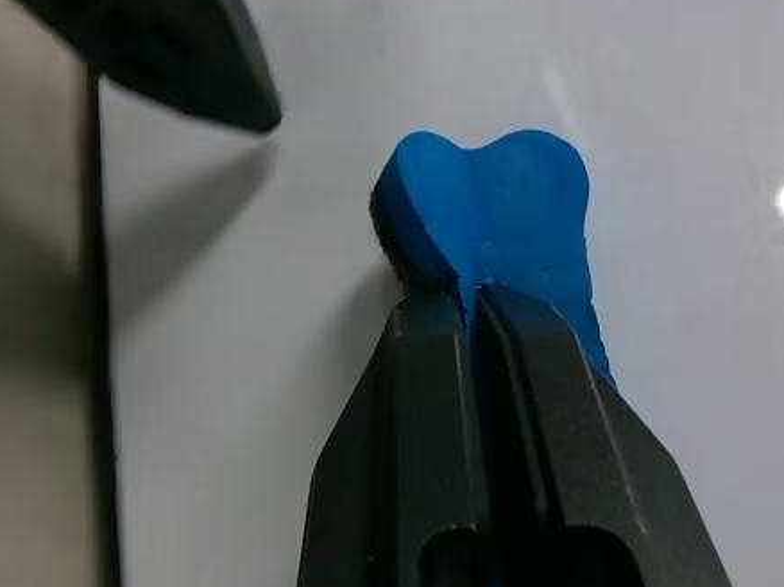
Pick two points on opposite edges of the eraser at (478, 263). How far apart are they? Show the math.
Real size: about 2.8 cm
Opposite edges: (401, 274), (585, 249)
Size in the image = sqrt((585 - 401)^2 + (274 - 249)^2) = 186 px
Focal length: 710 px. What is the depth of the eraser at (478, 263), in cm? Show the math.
Distance = focal length * real size / size in the image = 710 * 2.8 / 186 = 10.7 cm
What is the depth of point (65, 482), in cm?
12.1
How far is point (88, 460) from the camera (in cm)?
12.6
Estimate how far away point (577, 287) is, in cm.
10.3
